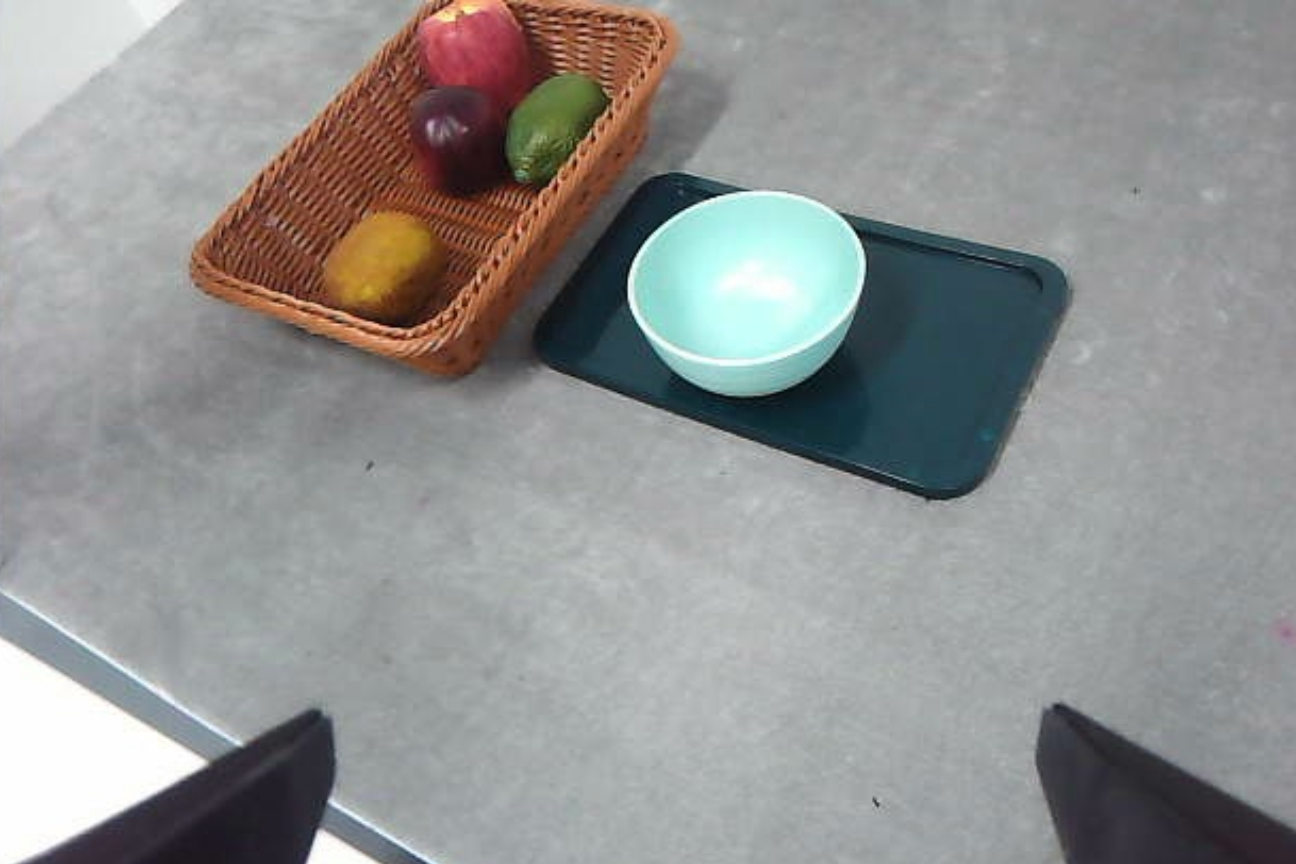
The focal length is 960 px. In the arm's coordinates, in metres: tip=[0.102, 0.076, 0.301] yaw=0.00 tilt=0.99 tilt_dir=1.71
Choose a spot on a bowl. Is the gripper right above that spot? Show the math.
Bowl: pixel (748, 292)
Where the gripper would land: below the image
Offset right in the image ≈ -0.019 m
Offset up in the image ≈ 0.355 m
Image right, in the arm's axes = (cos(yaw), sin(yaw)) = (cos(0.00), sin(0.00)) = (1.000, 0.000)
Image up, in the arm's axes = (-sin(yaw), cos(yaw)) = (0.000, 1.000)
Move = offset right × image right + offset up × image up = -0.019 × (1.000, 0.000) + 0.355 × (0.000, 1.000) = (-0.019, 0.355) m
New position = tip + move = (0.102, 0.076) + (-0.019, 0.355) = (0.083, 0.431) m
Distance to move = √((-0.019)² + 0.355²) = 0.356 m
Lined up (within 0.02 m)? 0.356 ≥ 0.02, so no
